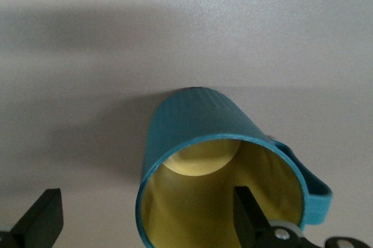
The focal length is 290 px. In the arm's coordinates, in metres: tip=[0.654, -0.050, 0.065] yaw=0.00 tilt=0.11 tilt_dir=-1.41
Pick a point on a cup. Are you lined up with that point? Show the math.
Cup: at (214, 163)
Going straight down, the gripper lands at: (148, 191)
Error right in the picture: about 0.050 m
Error up in the picture: about -0.020 m, after correcting for the viewing angle (in raw pixels, the point is above the landing spot)
Picture right, in the arm's axes = (cos(yaw), sin(yaw)) = (cos(0.00), sin(0.00)) = (1.000, 0.000)
Picture up, in the arm's axes = (-sin(yaw), cos(yaw)) = (0.000, 1.000)
Move = error right * picture right + error up * picture up = 0.050 * (1.000, 0.000) + (-0.020) * (0.000, 1.000) = (0.050, -0.020) m
New position = tip + move = (0.654, -0.050) + (0.050, -0.020) = (0.704, -0.070) m
Distance to move = sqrt(0.050^2 + (-0.020)^2) = 0.054 m
Lined up (within 0.02 m)? 0.054 >= 0.02, so no
